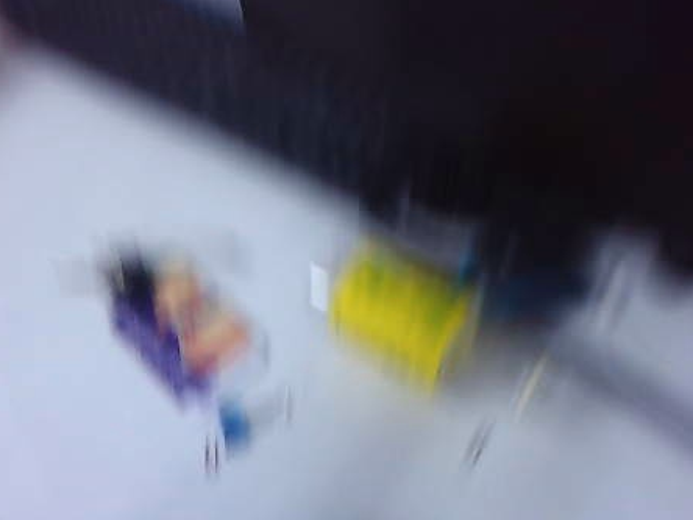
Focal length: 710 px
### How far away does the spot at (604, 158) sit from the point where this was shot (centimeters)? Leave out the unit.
39.5

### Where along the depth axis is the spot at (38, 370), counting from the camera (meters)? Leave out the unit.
0.498

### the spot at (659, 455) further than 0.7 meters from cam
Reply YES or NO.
NO

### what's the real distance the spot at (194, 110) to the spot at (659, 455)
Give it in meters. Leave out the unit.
0.427

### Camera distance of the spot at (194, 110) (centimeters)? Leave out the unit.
58.7

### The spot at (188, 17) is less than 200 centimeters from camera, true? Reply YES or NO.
YES

